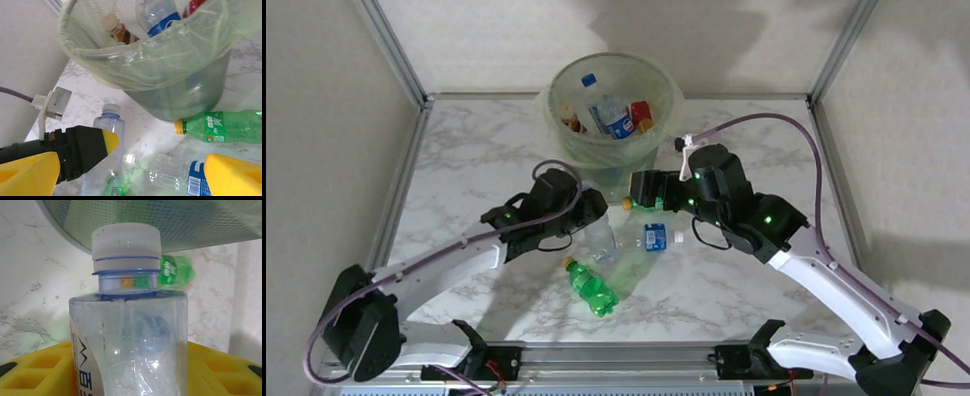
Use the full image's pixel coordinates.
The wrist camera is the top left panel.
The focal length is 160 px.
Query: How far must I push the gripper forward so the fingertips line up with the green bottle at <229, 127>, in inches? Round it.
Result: Roughly 7 inches ahead of the tips.
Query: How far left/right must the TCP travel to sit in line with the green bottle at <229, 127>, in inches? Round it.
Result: Something like 7 inches right.
